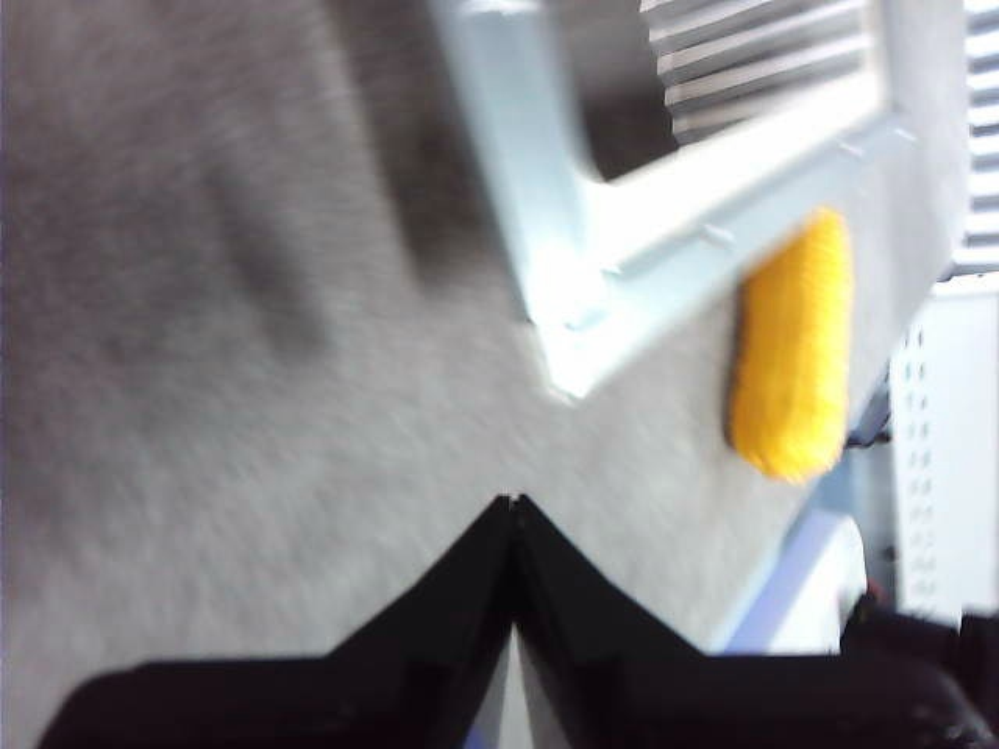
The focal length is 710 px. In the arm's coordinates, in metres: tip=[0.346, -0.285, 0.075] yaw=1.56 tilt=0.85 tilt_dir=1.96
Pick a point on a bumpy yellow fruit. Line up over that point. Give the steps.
Bumpy yellow fruit: pixel (789, 389)
Spot straight below the gripper: (308, 487)
Offset right in the image ~ 0.219 m
Offset up in the image ~ 0.011 m
Image right, in the arm's axes = (cos(yaw), sin(yaw)) = (cos(1.56), sin(1.56)) = (0.011, 1.000)
Image up, in the arm's axes = (-sin(yaw), cos(yaw)) = (-1.000, 0.011)
Move = offset right * image right + offset up * image up = 0.219 * (0.011, 1.000) + 0.011 * (-1.000, 0.011) = (-0.009, 0.219) m
Target = tip + move = (0.346, -0.285) + (-0.009, 0.219) = (0.337, -0.066) m
Distance to move = sqrt((-0.009)**2 + 0.219**2) = 0.219 m
Lined up to begin with (within 0.02 m)? 0.219 >= 0.02, so no
